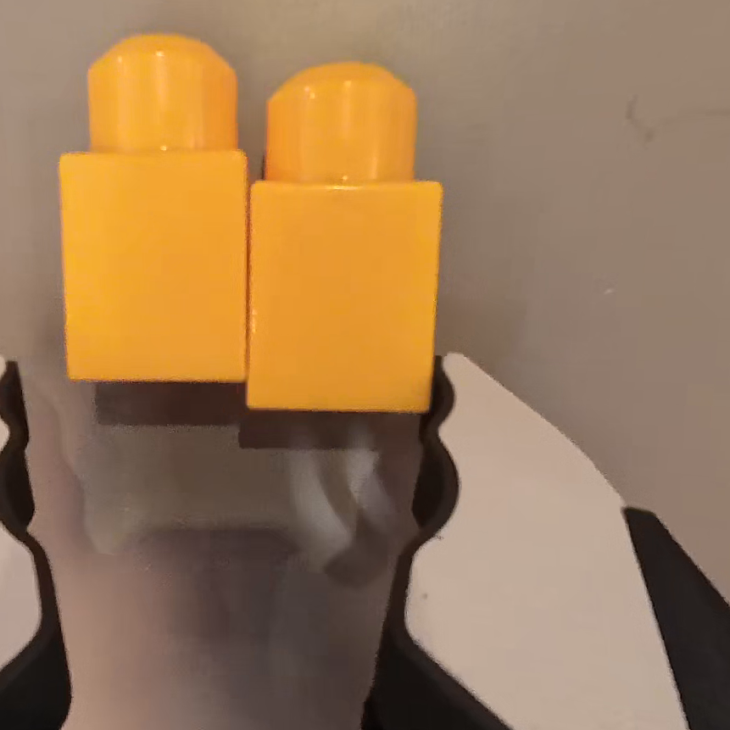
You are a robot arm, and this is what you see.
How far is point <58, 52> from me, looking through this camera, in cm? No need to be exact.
13 cm.

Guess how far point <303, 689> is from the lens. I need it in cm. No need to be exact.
15 cm.

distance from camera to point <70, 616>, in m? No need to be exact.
0.15 m.

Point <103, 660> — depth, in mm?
147 mm.

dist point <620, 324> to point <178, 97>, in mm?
101 mm.

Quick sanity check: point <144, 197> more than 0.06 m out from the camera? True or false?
True.

